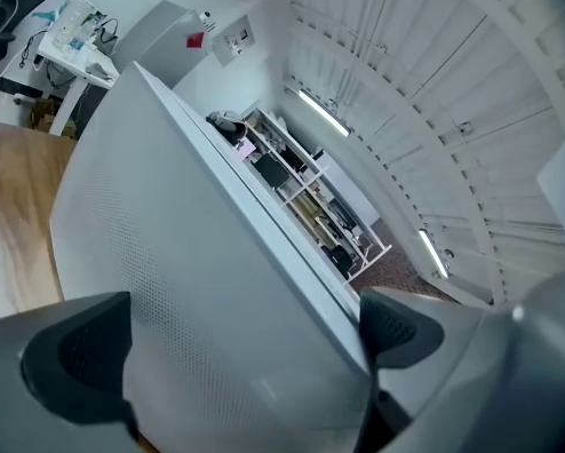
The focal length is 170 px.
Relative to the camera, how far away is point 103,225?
0.061 metres

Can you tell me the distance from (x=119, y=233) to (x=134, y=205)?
0.056 feet

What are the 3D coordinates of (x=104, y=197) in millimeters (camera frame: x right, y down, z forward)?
(-92, -14, 61)

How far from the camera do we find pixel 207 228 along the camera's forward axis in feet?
0.192

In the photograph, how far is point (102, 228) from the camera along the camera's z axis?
0.200 ft

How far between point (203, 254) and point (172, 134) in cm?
5.5

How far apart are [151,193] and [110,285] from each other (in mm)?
55

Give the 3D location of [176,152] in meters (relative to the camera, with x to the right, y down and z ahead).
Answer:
(-0.044, -0.031, 0.060)

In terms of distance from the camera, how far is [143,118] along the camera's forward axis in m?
0.061

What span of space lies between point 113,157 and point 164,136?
0.121 feet

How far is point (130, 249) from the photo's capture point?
0.195 feet

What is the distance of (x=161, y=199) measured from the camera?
0.194ft

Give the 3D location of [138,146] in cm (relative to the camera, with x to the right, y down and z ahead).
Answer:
(-6.8, -3.8, 6.1)

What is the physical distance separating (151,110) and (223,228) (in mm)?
75

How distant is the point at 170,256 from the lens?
58 mm

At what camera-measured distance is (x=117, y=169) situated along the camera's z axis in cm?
6.1

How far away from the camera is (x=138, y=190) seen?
0.060 meters
